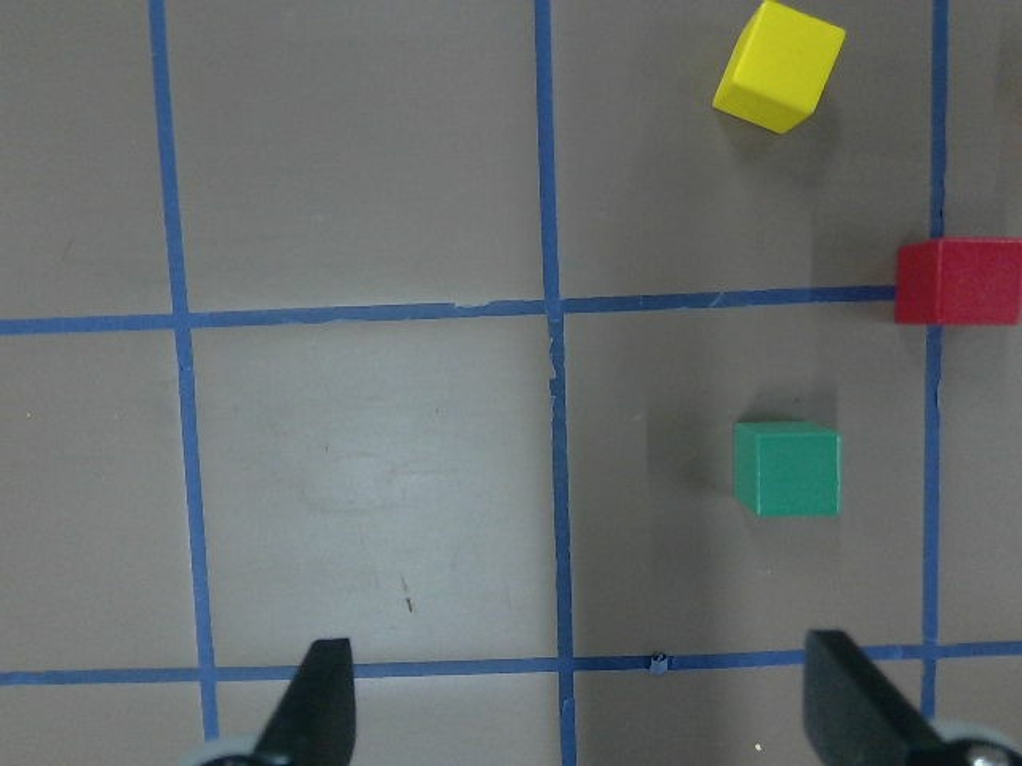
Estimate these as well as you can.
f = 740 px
- Is the green cube's width under 9 centimetres?
- Yes
- Let me know the depth of the green cube. Round it.
- 43 centimetres
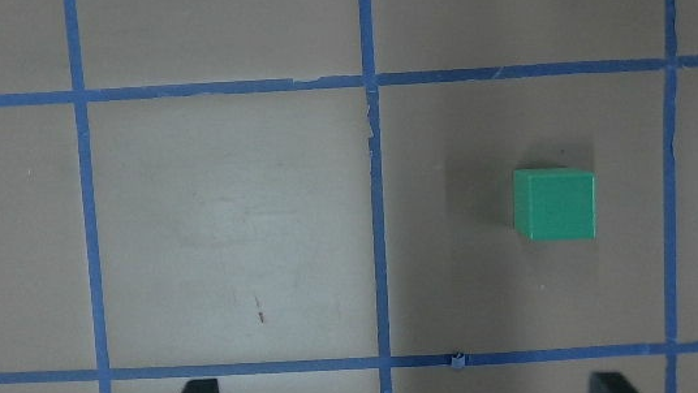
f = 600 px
- Let me know the depth of the green cube. Round it.
- 45 centimetres
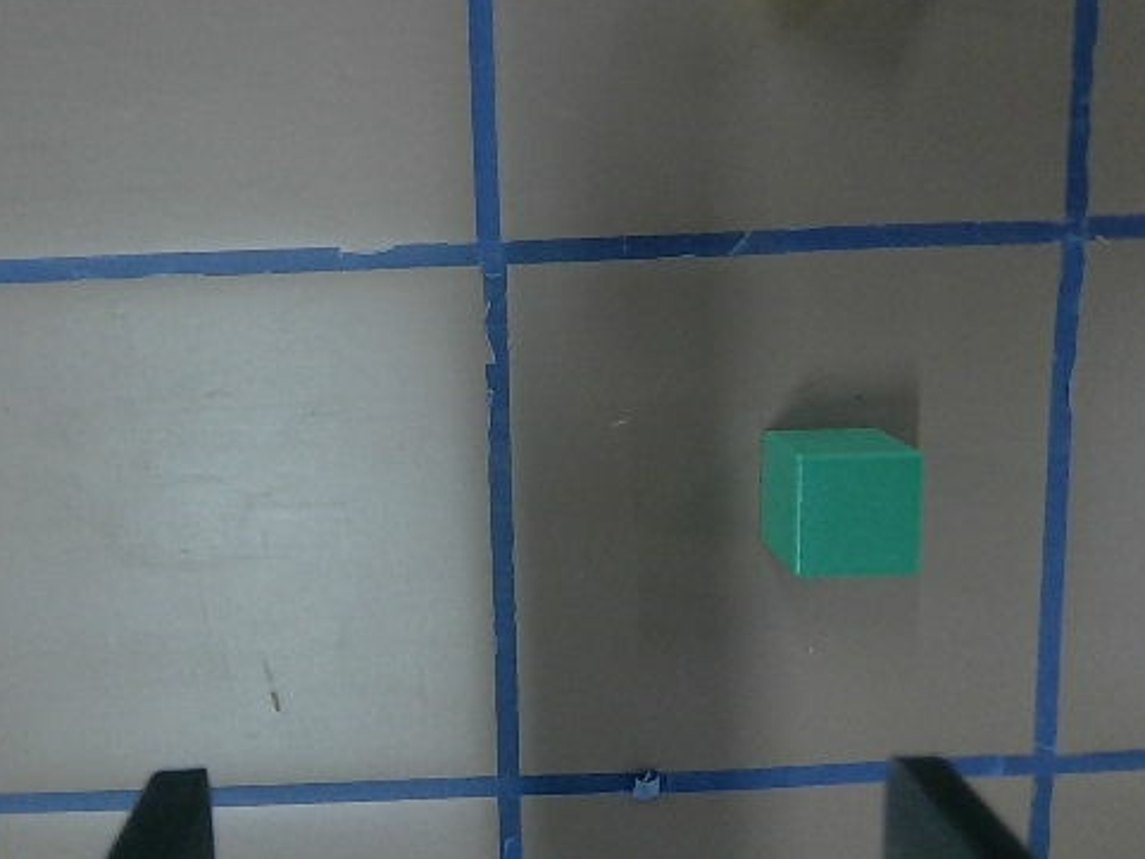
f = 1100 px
- Let me know the depth of the green cube. Round it.
- 42 centimetres
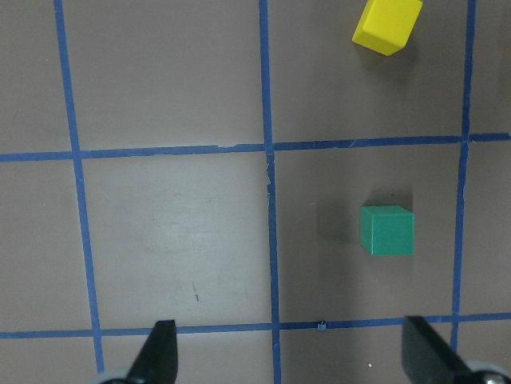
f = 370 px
- Let me know the depth of the green cube. Round it.
- 42 centimetres
